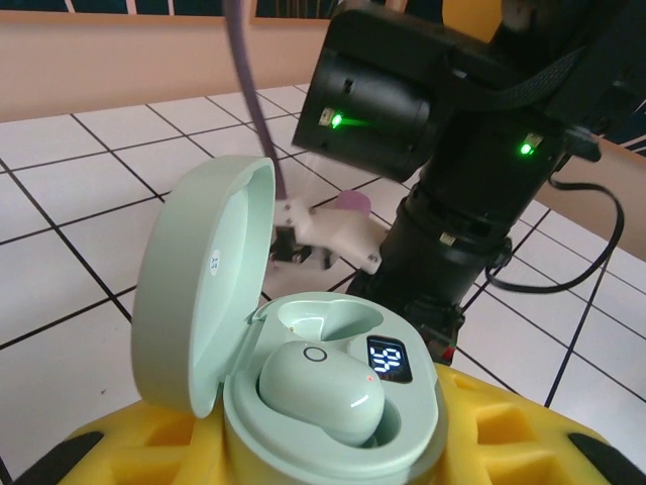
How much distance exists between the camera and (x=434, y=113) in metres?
0.17

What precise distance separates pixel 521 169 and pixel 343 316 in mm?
124

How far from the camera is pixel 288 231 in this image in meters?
0.24

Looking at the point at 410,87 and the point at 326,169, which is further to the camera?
the point at 326,169

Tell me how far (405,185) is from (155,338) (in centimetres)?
54.3

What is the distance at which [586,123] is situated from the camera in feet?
0.50

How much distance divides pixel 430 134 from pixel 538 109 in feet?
0.14

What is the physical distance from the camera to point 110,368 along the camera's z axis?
269 millimetres

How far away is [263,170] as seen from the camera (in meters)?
0.09

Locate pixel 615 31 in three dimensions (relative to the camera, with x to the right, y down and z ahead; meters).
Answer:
(0.096, -0.069, 0.129)

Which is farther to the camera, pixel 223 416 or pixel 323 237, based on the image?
pixel 323 237

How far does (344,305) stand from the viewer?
103mm

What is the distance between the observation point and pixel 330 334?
0.337 ft

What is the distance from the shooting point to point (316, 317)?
0.334 feet

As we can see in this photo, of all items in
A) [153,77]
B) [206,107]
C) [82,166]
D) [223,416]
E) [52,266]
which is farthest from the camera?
[206,107]

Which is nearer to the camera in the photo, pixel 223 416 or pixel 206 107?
pixel 223 416

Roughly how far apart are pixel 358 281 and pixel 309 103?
10.0 cm

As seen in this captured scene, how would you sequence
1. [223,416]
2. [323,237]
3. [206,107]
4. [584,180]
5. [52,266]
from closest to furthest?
[223,416], [323,237], [52,266], [206,107], [584,180]

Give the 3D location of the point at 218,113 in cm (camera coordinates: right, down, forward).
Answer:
(-15.4, -19.7, 59.7)

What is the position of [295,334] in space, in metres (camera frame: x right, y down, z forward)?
(-0.006, 0.020, 0.087)

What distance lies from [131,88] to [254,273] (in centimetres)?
55.5

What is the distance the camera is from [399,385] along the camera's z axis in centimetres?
7.2

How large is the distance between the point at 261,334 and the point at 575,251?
1.932 ft
